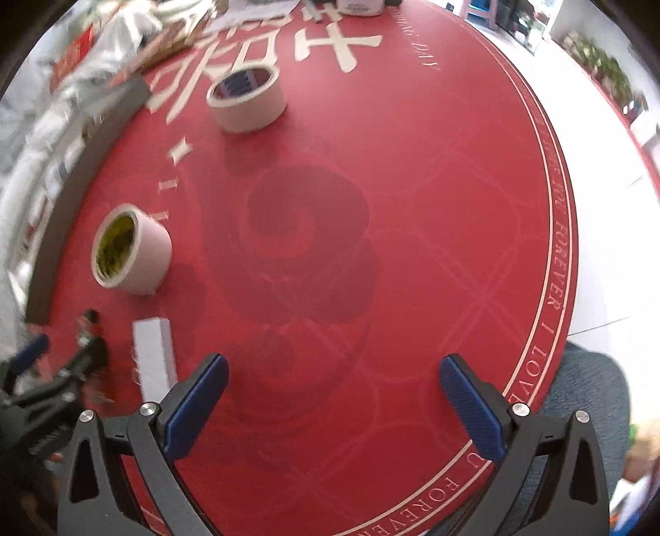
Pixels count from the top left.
quick q: the yellow-cored roll at [132, 250] under 71 mm from the cam?
=> nope
Find the depth of the white block at [155, 355]. Answer in a sentence.
=> The photo places the white block at [155, 355] at a depth of 109 mm.
Estimate the camera's range to the point at [159, 255]. Tell me briefly.
=> The depth of the point at [159, 255] is 119 mm.
How far from the white block at [155, 355] is the yellow-cored roll at [132, 250]? Answer in a sentence.
=> Taking depth into account, the yellow-cored roll at [132, 250] and the white block at [155, 355] are 57 mm apart.
How far away from the viewer does the point at [372, 337] sit? Answer in a sentence.
=> Measured from the camera, the point at [372, 337] is 116 mm away.
